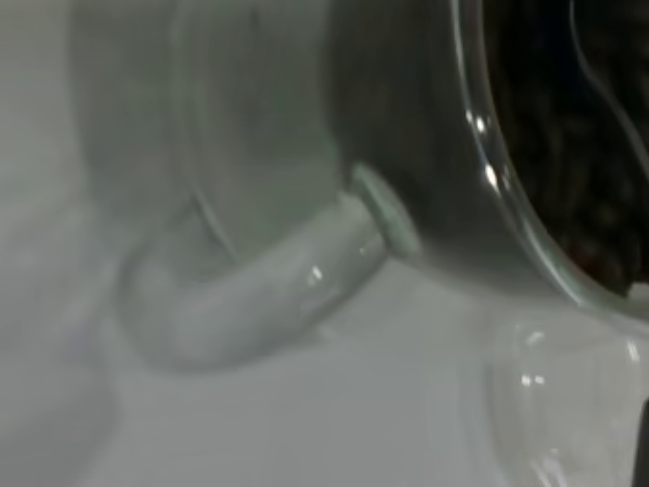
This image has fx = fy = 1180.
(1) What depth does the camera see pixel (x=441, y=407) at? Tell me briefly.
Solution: From the lens, pixel (x=441, y=407) is about 261 millimeters away.
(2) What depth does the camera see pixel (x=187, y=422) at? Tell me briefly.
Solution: From the lens, pixel (x=187, y=422) is about 218 millimeters away.
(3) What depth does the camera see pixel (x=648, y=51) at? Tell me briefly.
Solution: From the lens, pixel (x=648, y=51) is about 187 millimeters away.
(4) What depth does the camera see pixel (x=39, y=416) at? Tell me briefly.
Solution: From the lens, pixel (x=39, y=416) is about 198 millimeters away.
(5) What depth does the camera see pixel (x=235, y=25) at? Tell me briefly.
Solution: From the lens, pixel (x=235, y=25) is about 224 millimeters away.
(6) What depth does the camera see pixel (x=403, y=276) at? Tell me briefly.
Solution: From the lens, pixel (x=403, y=276) is about 256 millimeters away.
